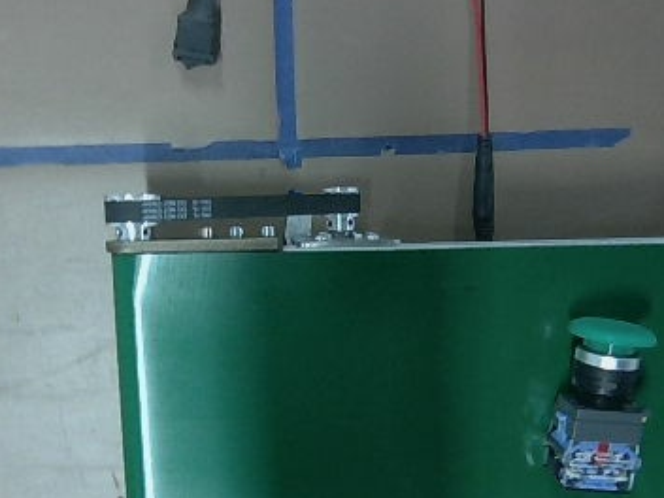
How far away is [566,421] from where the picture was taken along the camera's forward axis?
410 mm

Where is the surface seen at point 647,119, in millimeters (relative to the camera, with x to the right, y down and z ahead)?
(170, -69, 491)

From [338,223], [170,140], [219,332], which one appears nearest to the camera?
[219,332]

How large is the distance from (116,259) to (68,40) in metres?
0.13

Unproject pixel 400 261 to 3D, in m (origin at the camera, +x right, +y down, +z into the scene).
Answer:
(0.032, 0.006, 0.407)

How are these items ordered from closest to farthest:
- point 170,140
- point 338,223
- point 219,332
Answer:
point 219,332 → point 338,223 → point 170,140

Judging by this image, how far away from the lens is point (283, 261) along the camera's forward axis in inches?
15.81

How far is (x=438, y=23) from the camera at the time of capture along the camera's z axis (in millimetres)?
475

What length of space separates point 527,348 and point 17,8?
30.7cm

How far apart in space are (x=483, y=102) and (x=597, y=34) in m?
0.07

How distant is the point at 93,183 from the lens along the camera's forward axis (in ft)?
1.52

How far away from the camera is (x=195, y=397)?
401mm

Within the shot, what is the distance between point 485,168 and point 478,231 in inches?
1.32

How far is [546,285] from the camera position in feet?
1.36

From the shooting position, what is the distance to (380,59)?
0.47 metres

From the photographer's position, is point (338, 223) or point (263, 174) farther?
point (263, 174)

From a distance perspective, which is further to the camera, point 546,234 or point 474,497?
point 546,234

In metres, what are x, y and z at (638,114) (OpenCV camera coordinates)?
(0.165, -0.072, 0.490)

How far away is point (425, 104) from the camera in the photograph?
0.48 meters

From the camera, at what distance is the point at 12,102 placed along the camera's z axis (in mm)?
457

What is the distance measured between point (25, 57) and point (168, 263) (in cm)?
14.7

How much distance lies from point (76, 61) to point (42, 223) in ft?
0.28

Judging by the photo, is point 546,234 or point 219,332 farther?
point 546,234
